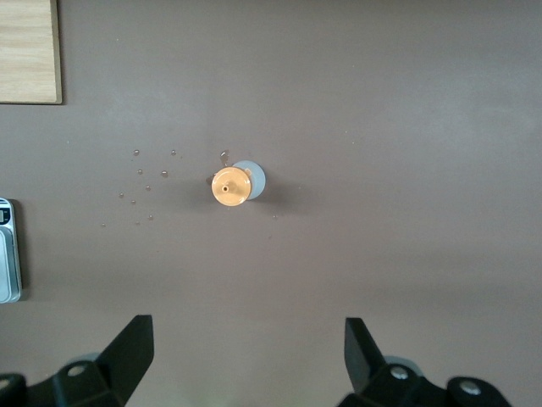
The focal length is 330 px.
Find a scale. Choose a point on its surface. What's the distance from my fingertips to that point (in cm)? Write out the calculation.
Where the fingertips would meet: pixel (251, 324), depth ≈ 16.4 cm
Scale: pixel (10, 270), depth ≈ 61.1 cm
Ahead = object depth − fingertip depth = 61.1 − 16.4 = 44.7 cm
Right of the fingertips ≈ -48.4 cm
Down from the fingertips ≈ 6.4 cm
Straight-line distance = √(ahead² + right² + down²) = √(44.7² + (-48.4)² + 6.4²) = 66.2 cm
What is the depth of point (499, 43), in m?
0.551
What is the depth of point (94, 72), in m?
0.587
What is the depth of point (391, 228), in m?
0.600
